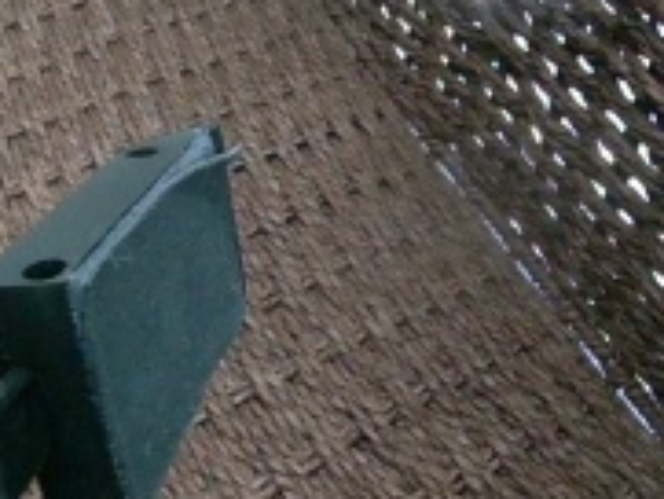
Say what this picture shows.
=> A dark green gripper finger with a flat pad is seen against a brown woven surface, with bright light coming through gaps in the weave on the right.
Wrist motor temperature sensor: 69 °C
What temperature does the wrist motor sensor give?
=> The wrist motor sensor reads 69 °C.
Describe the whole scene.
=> A brown woven surface fills most of the view, and it looks like the inside of a basket. On the right, a darker woven section lets bright spots of light through its gaps. A dark green, blocky gripper finger with round holes in its top comes in from the left, and the pad on its face is peeling a little at the upper corner.
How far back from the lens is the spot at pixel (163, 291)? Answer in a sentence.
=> The distance between the lens and the spot at pixel (163, 291) is 0.093 m.
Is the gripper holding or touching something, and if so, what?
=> Nothing that can be seen
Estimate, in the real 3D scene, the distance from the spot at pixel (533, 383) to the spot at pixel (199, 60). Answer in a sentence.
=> The vector from the spot at pixel (533, 383) to the spot at pixel (199, 60) has a length of 0.172 m.
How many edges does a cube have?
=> A cube has 12 edges.
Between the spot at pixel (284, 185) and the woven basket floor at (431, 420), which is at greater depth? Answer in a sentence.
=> Between the spot at pixel (284, 185) and the woven basket floor at (431, 420), the more distant from the lens is the spot at pixel (284, 185).
